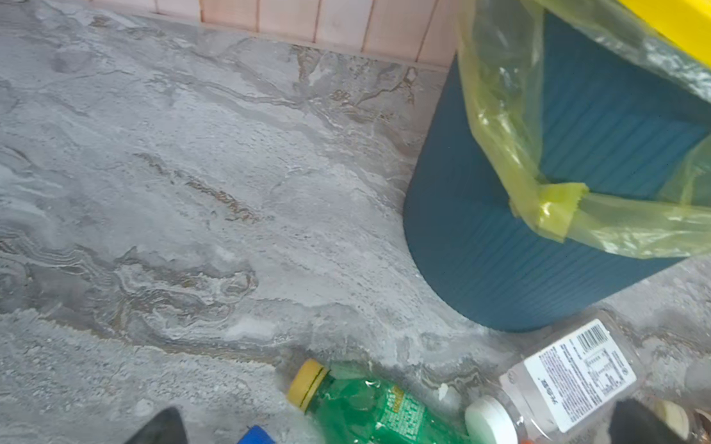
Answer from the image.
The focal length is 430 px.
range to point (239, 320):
0.354 m
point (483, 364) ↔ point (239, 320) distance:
0.205 m
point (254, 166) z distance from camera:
0.424 m
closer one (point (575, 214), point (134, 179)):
point (575, 214)
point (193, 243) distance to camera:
0.378 m
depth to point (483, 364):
0.373 m
